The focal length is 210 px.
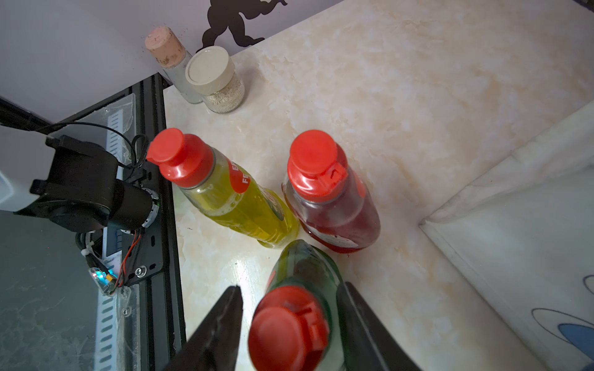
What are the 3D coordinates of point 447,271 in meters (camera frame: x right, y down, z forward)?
(0.178, 0.098, 0.234)

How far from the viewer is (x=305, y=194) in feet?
0.328

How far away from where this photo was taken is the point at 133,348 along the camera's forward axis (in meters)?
0.273

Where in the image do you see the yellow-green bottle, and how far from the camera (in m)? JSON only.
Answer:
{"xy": [244, 206], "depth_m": 0.153}

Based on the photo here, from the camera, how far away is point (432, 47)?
34.5 centimetres

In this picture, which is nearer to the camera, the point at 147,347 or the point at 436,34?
the point at 147,347

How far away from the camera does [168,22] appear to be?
16.42 inches

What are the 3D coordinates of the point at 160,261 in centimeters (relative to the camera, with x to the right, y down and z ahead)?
(-18.7, 11.2, 30.0)

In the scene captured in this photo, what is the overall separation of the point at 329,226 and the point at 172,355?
0.952ft

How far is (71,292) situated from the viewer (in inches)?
12.66

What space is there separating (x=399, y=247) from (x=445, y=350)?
97 millimetres

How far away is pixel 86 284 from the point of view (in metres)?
0.321

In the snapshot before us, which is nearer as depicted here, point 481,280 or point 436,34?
point 481,280

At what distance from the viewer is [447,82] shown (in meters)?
0.317

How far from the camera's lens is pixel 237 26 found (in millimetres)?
463

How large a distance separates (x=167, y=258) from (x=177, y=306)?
0.064 meters

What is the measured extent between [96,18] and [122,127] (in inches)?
7.19

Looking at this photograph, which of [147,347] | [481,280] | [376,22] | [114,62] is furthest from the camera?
[114,62]
